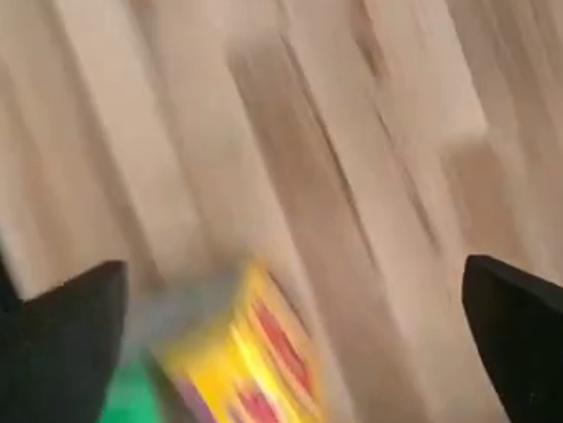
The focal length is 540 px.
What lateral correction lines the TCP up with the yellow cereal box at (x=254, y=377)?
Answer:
left by 0.8 centimeters
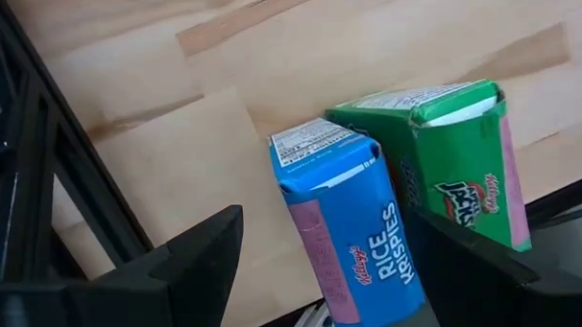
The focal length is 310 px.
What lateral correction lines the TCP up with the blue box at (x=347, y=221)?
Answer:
right by 0.6 centimeters
